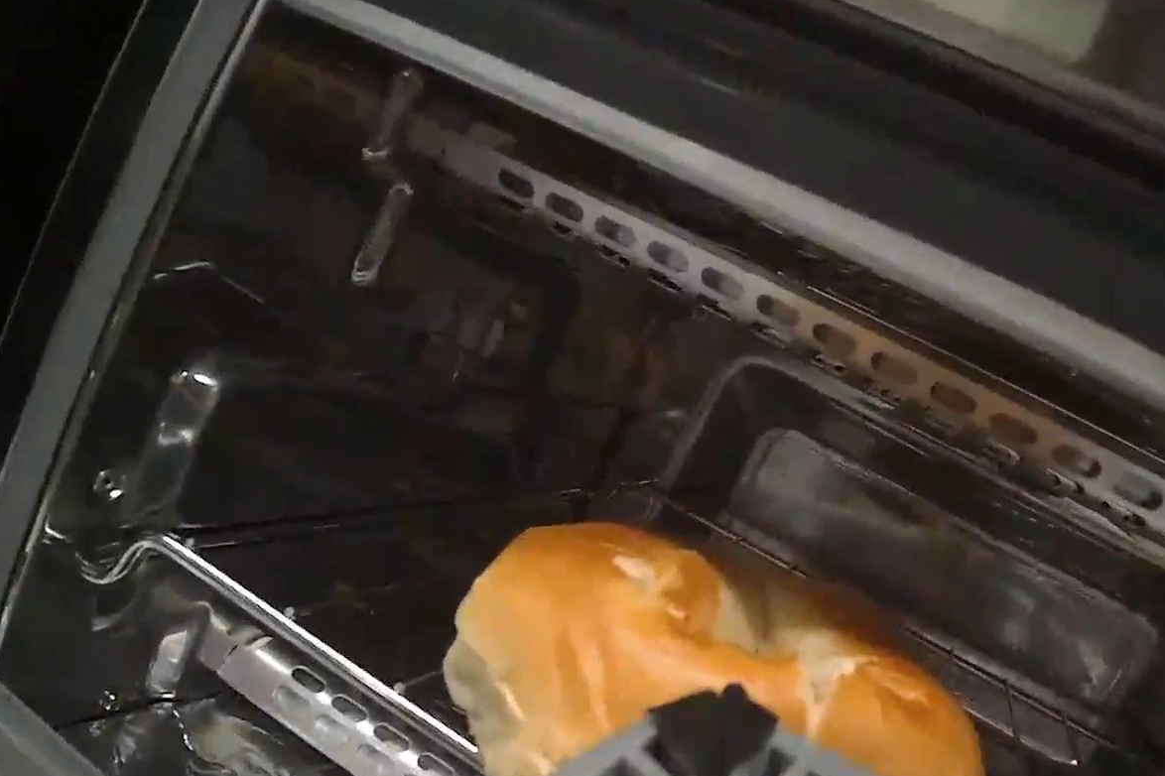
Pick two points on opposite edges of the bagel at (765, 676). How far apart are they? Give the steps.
Actual size ~ 8.1 cm
Opposite edges: (447, 651), (950, 692)
Size in the image = sqrt((950 - 447)**2 + (692 - 651)**2) = 505 px
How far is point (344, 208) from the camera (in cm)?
21.0
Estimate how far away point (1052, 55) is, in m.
0.120
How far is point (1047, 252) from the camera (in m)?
0.133
